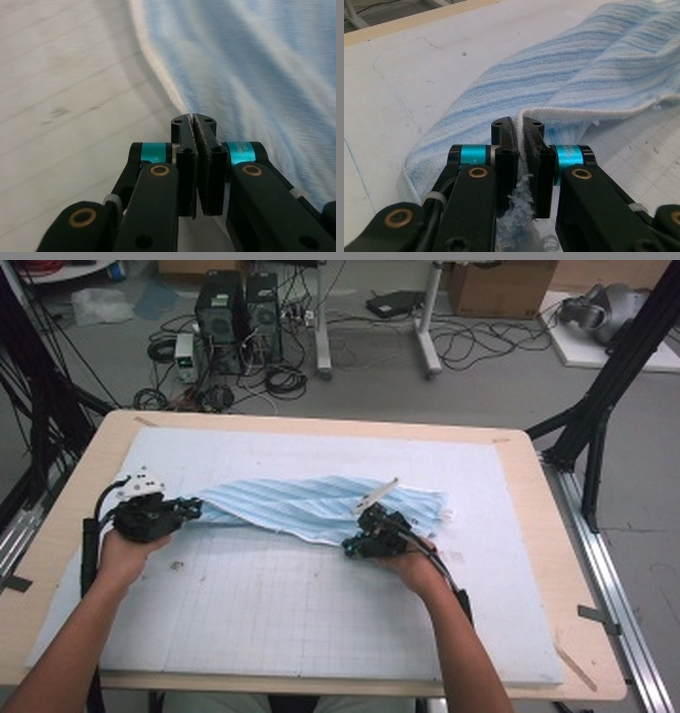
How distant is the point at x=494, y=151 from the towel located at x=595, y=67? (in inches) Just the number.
6.4
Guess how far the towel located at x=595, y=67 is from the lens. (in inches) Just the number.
8.3
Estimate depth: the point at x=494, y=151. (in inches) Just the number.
3.4
